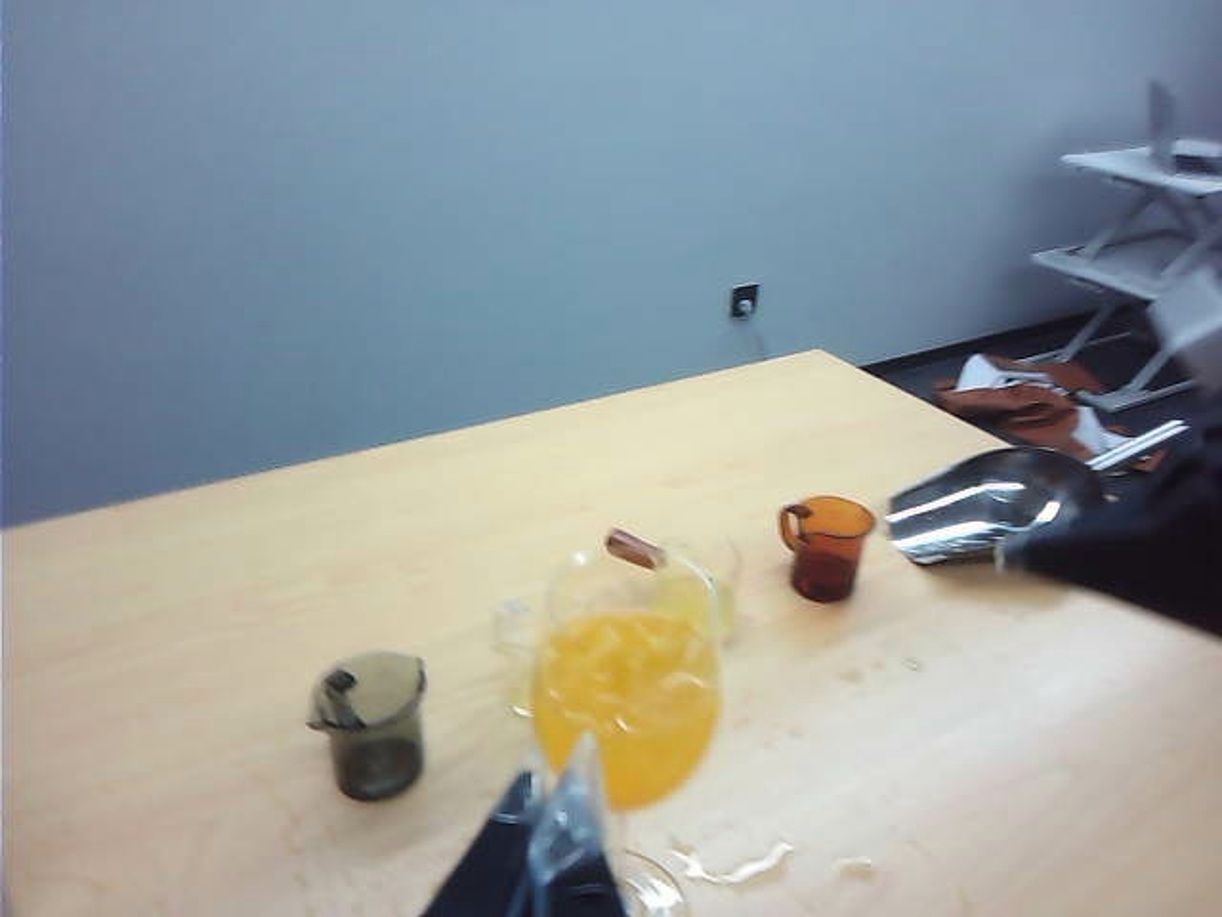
### Is the orange juice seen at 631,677 too wide relative to a 0.12 metres gripper opening?
no

### Imagine sliding the cup seen at 825,530 to where the orange juice seen at 631,677 is: how far left/right, up/down and forward/back does it go, by the camera's axes? Answer in metres.
0.146 left, 0.030 down, 0.317 back

